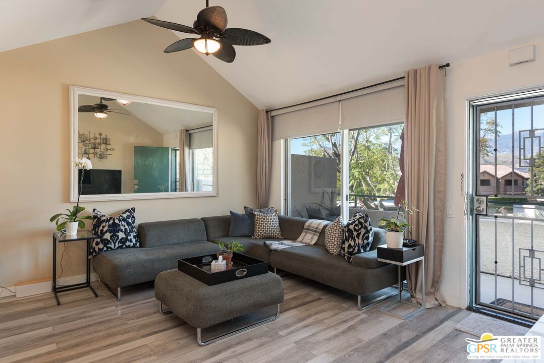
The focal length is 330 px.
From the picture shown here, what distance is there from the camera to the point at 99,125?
165 inches

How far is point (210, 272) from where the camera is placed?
288 centimetres

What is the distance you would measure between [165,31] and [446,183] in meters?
4.16

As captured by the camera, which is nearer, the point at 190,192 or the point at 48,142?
the point at 48,142

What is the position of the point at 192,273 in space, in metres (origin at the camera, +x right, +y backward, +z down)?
(-0.70, -2.94, 0.81)

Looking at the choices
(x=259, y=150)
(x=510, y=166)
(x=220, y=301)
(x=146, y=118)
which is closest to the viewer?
(x=220, y=301)

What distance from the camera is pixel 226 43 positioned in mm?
3025

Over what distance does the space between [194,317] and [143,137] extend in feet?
9.23

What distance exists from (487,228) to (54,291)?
466 centimetres

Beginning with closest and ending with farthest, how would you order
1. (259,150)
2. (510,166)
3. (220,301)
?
(220,301), (510,166), (259,150)

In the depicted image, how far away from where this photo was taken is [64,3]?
3025 millimetres

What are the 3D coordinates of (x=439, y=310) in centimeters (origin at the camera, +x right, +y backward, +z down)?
(165, -327, 127)

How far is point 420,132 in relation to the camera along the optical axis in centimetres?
348

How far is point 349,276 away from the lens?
3336 mm

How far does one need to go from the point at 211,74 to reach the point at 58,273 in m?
3.45

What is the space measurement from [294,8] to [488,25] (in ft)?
6.03

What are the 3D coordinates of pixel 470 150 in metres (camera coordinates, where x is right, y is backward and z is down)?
(1.99, -3.34, -0.31)

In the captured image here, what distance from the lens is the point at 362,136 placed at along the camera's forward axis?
14.6 feet

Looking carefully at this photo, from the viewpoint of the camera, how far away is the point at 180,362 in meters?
2.35

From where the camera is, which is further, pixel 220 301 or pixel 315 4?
pixel 315 4

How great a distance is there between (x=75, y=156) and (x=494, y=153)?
4.59 meters

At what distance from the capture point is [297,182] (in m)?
5.45
